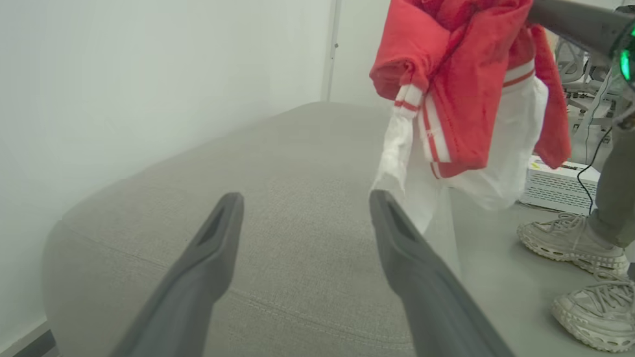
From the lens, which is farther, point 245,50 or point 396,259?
point 245,50

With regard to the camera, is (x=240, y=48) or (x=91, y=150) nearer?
(x=91, y=150)

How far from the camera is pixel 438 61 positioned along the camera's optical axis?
0.204 meters

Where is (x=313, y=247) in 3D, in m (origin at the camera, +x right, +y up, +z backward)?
(-0.004, -0.081, -0.370)

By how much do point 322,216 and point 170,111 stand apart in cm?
52.3

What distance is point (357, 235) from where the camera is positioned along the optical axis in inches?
15.45

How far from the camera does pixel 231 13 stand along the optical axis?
0.856m

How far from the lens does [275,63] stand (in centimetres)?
117.6

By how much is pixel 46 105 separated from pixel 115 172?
193mm

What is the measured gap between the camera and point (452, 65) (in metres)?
0.204

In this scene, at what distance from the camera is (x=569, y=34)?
199mm

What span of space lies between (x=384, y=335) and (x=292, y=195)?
22.6 centimetres

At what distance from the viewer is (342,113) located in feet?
3.195

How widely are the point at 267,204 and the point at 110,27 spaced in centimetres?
44.6

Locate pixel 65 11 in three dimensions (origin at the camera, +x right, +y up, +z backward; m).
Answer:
(-0.395, 0.262, -0.470)

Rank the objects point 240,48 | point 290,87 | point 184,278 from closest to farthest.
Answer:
point 184,278, point 240,48, point 290,87

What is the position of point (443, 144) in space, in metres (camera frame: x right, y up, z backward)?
(0.082, 0.022, -0.206)

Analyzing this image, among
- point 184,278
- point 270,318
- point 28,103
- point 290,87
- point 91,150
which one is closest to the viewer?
point 184,278

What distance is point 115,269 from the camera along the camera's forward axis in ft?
1.205

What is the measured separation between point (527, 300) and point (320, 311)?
717 mm

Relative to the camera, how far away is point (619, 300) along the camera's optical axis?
2.127 feet

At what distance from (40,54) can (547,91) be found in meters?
0.646

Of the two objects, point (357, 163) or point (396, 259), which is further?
point (357, 163)
